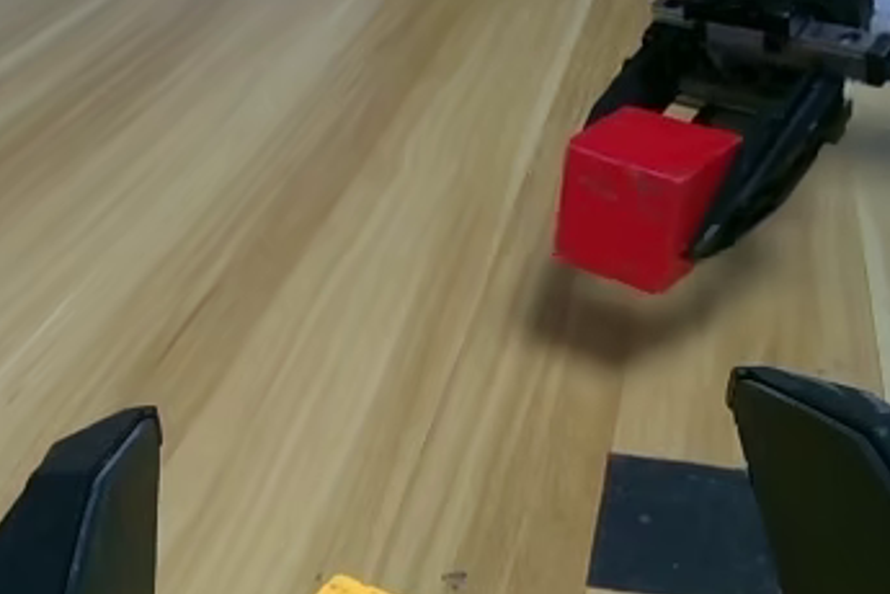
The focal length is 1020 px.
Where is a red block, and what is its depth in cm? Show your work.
Position in the image: (646, 171)
Endpoints: (611, 276), (664, 117)
Apparent size = sqrt((664 - 611)^2 + (276 - 117)^2) = 168 px
Actual size ≈ 5.2 cm
Depth = focal length * actual size / apparent size = 1020 * 5.2 / 168 = 31.6 cm
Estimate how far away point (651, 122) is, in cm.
31.7
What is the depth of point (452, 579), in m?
0.283
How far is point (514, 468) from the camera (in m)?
0.317
